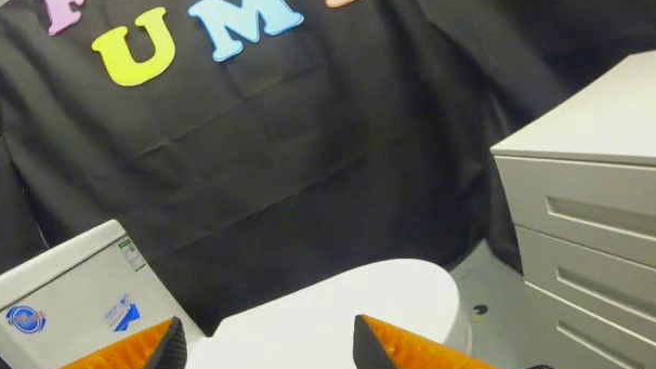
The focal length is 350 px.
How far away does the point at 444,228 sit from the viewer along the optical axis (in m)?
1.255

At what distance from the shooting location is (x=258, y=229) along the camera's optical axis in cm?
112.8

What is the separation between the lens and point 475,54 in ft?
3.245

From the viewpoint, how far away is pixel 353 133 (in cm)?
118.1

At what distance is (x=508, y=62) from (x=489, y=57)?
0.218 ft

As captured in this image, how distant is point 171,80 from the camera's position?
1.074m

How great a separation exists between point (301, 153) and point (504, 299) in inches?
32.03

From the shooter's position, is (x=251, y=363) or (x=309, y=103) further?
(x=309, y=103)

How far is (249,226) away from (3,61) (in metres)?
1.255

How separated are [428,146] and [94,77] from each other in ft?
4.050

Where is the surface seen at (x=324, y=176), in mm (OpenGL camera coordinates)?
(-11, 28, -1167)

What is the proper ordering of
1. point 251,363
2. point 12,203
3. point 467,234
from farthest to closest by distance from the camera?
point 467,234 > point 12,203 > point 251,363

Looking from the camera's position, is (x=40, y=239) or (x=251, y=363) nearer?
(x=251, y=363)

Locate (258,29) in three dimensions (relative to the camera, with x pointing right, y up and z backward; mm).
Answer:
(-229, 623, -1115)

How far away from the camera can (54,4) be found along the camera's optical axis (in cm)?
95.1

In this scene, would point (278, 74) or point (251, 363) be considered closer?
point (251, 363)

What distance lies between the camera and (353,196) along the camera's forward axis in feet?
3.893

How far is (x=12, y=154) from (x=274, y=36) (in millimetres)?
1070

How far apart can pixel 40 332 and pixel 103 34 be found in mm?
1227

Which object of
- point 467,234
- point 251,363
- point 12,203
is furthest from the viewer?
point 467,234

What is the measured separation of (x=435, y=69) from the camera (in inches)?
45.08

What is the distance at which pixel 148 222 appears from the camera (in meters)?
1.044

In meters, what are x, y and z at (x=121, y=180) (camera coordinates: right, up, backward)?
(-0.674, 0.013, -1.026)
